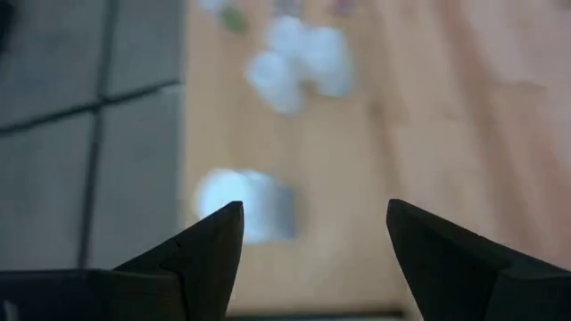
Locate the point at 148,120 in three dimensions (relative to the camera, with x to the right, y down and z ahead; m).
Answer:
(-0.779, -0.240, 1.604)

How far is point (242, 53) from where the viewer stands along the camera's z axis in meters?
0.318

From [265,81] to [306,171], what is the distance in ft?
0.280

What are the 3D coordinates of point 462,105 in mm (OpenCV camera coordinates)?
(226, -75, 371)

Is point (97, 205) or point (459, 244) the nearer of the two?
point (459, 244)

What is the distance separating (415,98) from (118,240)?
1.544 m

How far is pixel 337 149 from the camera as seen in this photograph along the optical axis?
0.839 feet

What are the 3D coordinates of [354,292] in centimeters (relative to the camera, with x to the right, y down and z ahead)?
(5.1, 9.8, 21.9)

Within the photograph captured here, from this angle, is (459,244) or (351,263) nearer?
(459,244)

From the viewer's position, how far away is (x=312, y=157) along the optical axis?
26.1 cm

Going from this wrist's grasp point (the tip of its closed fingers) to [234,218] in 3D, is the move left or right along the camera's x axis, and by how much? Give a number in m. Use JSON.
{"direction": "left", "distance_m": 0.027}

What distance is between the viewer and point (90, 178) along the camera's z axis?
5.355ft

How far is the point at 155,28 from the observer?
6.004ft

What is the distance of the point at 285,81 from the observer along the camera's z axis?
23.8 centimetres

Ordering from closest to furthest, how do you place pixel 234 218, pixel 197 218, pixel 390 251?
pixel 234 218, pixel 390 251, pixel 197 218

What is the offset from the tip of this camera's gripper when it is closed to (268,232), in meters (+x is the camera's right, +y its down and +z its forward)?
(-0.024, 0.027, 0.084)

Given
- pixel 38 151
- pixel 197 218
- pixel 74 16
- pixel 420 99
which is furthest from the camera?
pixel 74 16

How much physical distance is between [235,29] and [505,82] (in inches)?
13.40

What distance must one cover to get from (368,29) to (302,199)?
325 mm

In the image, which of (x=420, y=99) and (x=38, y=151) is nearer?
(x=420, y=99)

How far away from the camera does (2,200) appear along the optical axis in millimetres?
1834

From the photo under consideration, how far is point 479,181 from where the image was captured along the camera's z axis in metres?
0.343

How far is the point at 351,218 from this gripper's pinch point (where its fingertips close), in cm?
13.5

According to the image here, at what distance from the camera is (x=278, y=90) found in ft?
0.790

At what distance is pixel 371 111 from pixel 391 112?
0.027 m

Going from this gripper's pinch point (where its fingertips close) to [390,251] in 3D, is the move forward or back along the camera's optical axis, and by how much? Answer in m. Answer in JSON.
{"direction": "forward", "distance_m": 0.111}

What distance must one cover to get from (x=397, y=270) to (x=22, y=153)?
2507 mm
